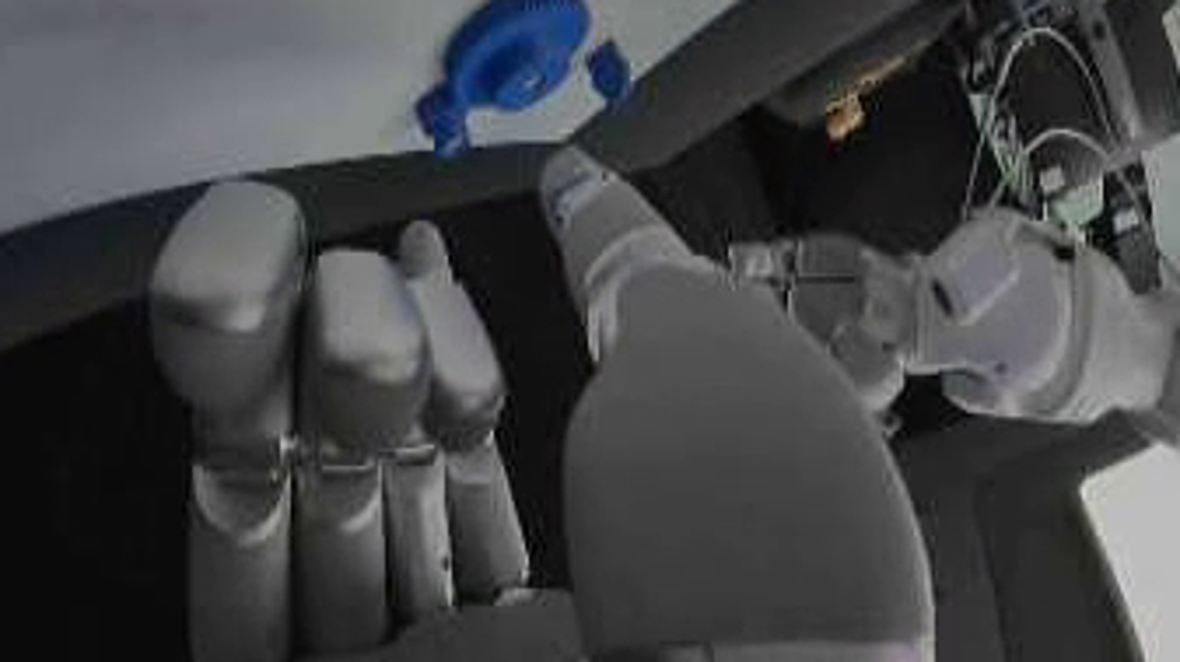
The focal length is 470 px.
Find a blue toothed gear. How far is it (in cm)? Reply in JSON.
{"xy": [519, 47], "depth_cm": 16.5}
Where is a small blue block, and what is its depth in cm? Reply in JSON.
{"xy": [607, 71], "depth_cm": 22.3}
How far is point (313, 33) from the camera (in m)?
0.12
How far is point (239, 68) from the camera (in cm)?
11.3
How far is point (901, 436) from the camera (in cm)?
230.4
